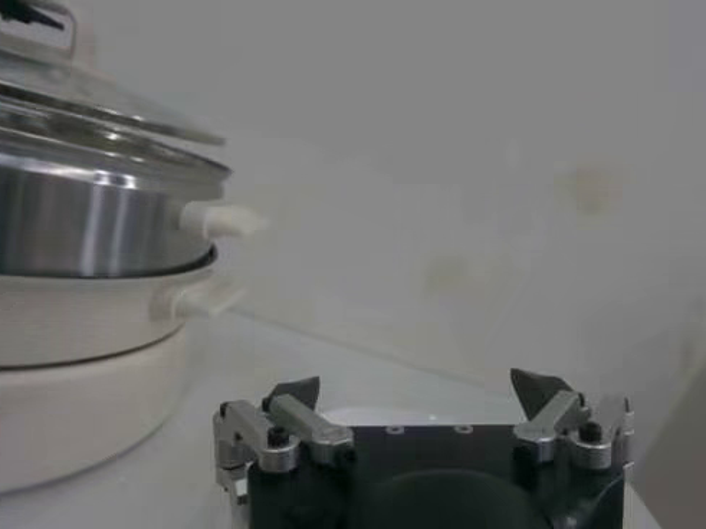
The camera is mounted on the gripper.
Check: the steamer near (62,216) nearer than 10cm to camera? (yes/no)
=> no
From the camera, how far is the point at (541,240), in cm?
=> 65.3cm
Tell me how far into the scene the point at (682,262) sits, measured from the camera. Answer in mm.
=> 634mm
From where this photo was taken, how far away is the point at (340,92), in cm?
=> 66.1cm
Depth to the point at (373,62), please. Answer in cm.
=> 64.9cm
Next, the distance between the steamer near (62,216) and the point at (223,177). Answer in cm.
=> 12.0cm
